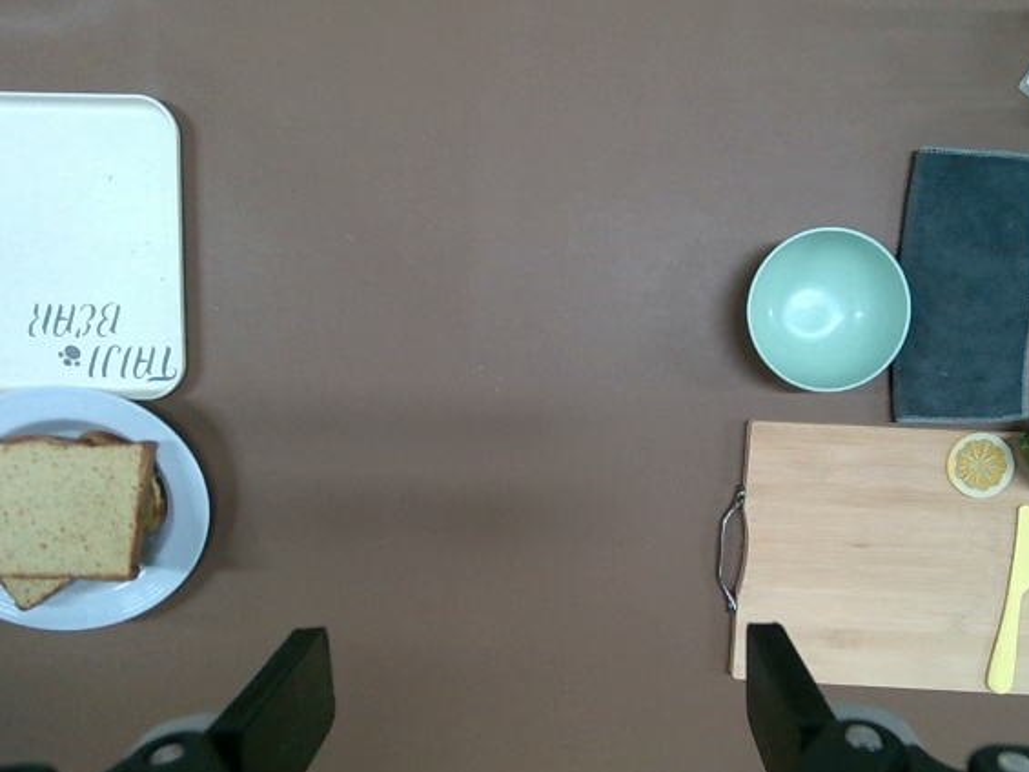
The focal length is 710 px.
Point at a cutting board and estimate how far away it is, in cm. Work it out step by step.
Pixel: (880, 567)
Endpoints: (914, 687), (931, 429)
Apparent span = √((931 − 914)² + (687 − 429)²) = 259 px
True span ≈ 23.5 cm
Depth = focal length × true span / apparent span = 710 × 23.5 / 259 = 64.4 cm
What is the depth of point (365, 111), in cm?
61.1
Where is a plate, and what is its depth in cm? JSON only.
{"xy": [30, 412], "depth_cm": 61.5}
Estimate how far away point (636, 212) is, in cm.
61.4
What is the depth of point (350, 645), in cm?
64.8
